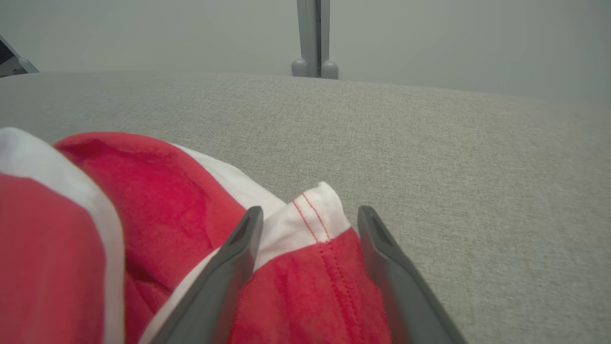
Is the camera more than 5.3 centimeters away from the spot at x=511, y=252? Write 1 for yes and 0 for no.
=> 1
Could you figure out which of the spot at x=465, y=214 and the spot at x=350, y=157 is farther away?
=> the spot at x=350, y=157
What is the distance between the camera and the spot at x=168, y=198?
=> 13.9 centimeters
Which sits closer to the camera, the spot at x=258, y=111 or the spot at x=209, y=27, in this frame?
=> the spot at x=258, y=111
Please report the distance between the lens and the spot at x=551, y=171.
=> 16.3 centimeters
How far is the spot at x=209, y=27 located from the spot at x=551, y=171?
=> 66.3 centimeters
